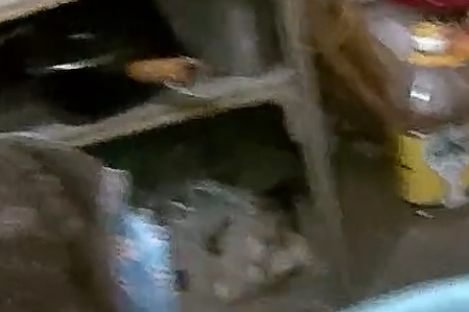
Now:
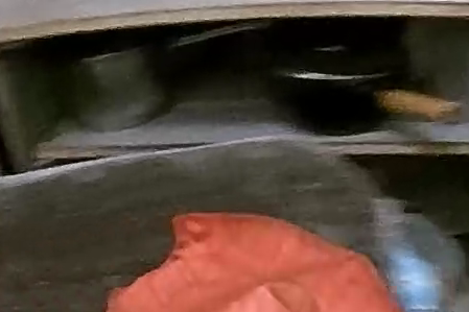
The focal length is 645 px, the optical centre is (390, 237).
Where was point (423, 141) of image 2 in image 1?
[189, 105]
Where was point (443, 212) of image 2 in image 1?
[247, 171]
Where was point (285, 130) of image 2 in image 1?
[47, 129]
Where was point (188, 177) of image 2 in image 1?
out of view
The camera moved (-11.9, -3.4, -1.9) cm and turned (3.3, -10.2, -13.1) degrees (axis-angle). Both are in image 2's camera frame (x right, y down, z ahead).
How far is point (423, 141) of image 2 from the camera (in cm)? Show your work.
In image 1: (189, 105)
Lens distortion: too large to triangulate
Estimated depth ~ 82.7 cm
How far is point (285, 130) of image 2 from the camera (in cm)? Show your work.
In image 1: (47, 129)
Lens distortion: too large to triangulate
Estimated depth ~ 86.9 cm
